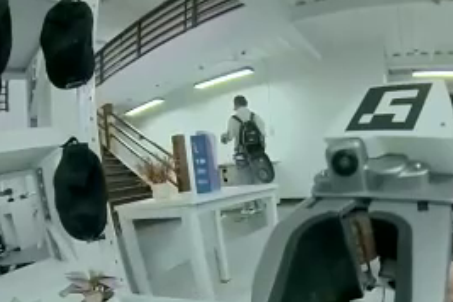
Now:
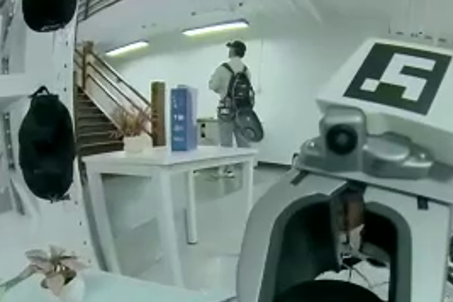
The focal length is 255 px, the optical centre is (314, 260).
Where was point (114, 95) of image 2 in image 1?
[137, 151]
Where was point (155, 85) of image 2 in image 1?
[174, 138]
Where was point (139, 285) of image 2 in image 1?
out of view
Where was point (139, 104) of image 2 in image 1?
[162, 156]
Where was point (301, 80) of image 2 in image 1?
[307, 117]
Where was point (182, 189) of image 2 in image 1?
[211, 229]
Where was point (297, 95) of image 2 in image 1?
[309, 130]
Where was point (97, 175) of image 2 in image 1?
[129, 221]
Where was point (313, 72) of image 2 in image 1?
[320, 106]
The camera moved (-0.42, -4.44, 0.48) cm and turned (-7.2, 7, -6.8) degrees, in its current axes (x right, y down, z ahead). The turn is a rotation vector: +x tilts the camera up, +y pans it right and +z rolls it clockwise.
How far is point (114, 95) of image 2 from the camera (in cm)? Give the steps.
Same point in image 1: (137, 151)
Lens distortion: too large to triangulate
Depth ≈ 330.3 cm
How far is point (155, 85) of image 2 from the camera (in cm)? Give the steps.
Same point in image 1: (174, 138)
Lens distortion: too large to triangulate
Depth ≈ 287.9 cm
